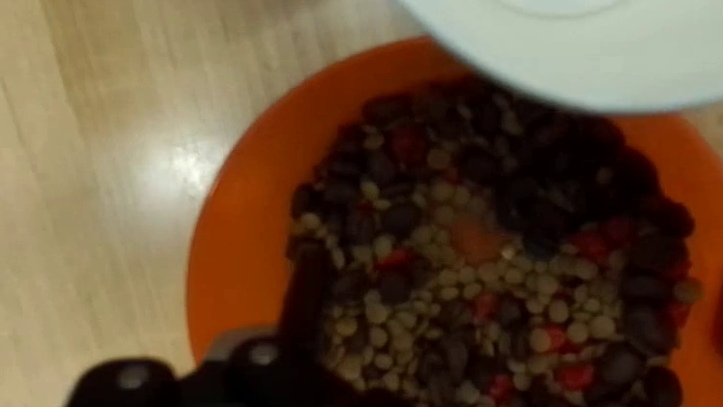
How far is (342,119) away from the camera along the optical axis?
0.569 feet

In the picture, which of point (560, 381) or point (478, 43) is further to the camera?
point (560, 381)

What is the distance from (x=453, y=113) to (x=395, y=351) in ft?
0.20

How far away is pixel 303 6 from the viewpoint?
18.4cm

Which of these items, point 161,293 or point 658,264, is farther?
point 161,293

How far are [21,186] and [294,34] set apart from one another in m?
0.10

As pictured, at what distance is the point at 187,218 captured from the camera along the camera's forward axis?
20.7 centimetres

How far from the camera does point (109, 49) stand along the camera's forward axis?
199 millimetres

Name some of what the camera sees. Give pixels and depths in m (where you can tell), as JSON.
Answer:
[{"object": "cup", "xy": [631, 63]}, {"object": "orange bowl", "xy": [245, 227], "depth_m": 0.175}]

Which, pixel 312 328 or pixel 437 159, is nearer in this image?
pixel 312 328

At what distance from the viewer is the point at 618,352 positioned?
0.16 metres

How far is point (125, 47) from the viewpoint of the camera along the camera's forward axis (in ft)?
0.65

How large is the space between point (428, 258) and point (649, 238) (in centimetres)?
5.2

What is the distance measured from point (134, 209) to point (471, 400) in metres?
0.11

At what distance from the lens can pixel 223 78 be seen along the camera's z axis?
19.4 centimetres

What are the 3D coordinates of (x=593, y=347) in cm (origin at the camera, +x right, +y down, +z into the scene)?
(5.5, 3.4, 16.3)

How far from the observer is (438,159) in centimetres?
17.2

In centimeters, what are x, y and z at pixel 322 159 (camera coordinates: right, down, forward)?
(-1.0, -1.1, 17.7)
